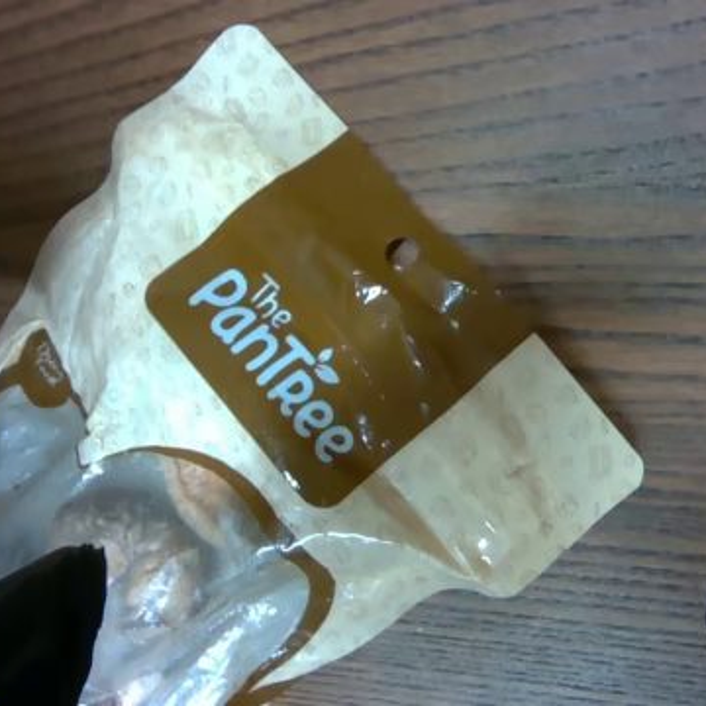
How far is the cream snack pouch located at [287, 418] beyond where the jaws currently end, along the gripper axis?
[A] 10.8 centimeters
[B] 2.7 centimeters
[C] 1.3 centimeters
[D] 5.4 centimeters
D
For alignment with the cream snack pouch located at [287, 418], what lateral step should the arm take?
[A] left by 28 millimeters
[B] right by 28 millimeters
A
